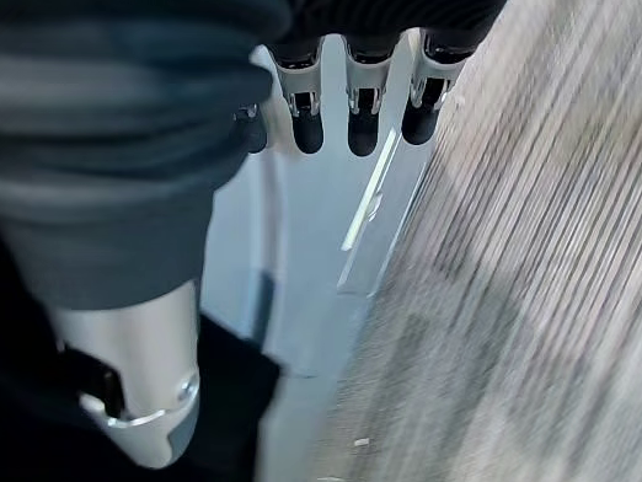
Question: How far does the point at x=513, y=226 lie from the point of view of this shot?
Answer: 34.6 cm.

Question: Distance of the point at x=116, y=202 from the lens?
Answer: 5.2 cm.

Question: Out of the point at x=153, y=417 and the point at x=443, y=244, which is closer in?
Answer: The point at x=153, y=417.

